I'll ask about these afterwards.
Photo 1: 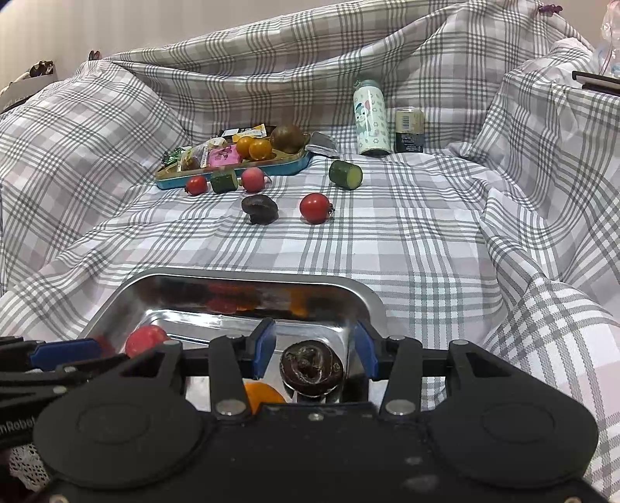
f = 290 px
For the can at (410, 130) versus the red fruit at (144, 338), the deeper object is the can.
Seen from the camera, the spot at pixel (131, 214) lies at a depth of 42.0 cm.
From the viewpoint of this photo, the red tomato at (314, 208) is 32.5 cm away.
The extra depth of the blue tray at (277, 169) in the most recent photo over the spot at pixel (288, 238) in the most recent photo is 14.0 cm.
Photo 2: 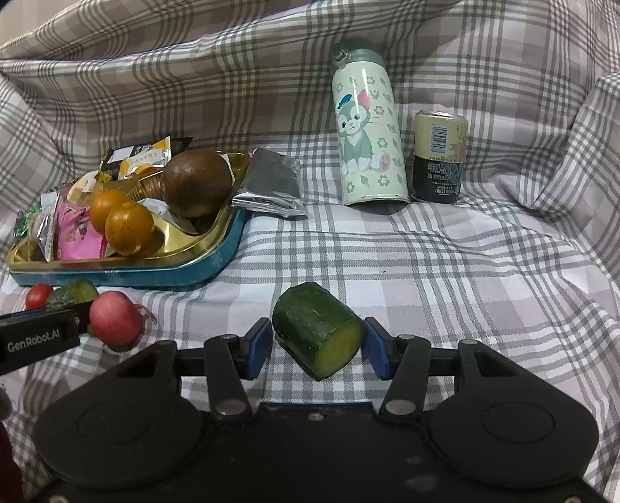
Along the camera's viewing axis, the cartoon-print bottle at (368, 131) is 24.7 cm out.
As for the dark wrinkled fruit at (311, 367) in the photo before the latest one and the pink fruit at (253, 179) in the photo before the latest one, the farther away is the pink fruit.
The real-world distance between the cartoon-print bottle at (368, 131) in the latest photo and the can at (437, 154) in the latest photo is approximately 7.4 cm.
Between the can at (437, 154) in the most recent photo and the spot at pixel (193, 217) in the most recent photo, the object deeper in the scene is the can at (437, 154) in the most recent photo.
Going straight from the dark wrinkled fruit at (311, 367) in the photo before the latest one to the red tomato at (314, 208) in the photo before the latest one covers 19.1 cm.
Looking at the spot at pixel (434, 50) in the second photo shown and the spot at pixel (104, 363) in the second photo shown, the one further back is the spot at pixel (434, 50) in the second photo shown.
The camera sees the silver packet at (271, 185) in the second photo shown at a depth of 26.1 cm.
